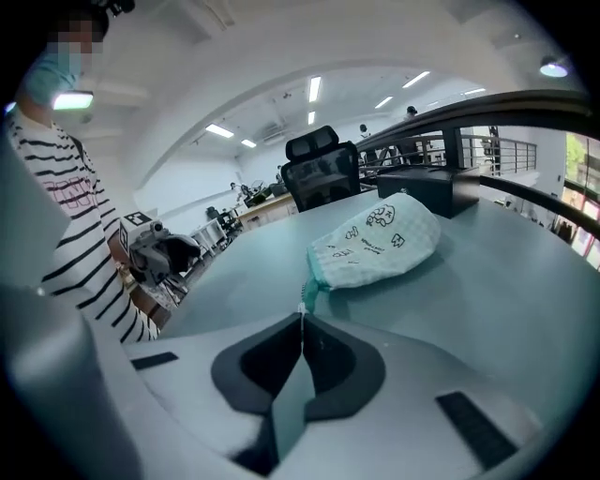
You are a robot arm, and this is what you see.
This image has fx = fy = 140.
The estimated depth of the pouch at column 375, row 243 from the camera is 17.8 cm.
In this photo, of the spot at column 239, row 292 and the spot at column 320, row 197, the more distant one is the spot at column 320, row 197.
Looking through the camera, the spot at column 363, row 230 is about 20.0 cm away.
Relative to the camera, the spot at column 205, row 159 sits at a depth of 413.9 cm.
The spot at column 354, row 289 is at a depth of 17.0 cm.
